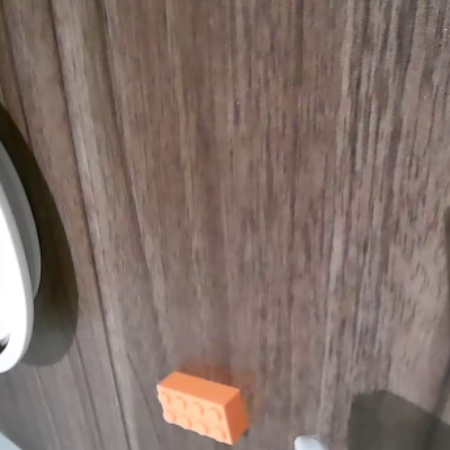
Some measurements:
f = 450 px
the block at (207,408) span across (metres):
0.020
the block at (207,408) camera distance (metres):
0.169
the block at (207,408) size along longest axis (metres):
0.037
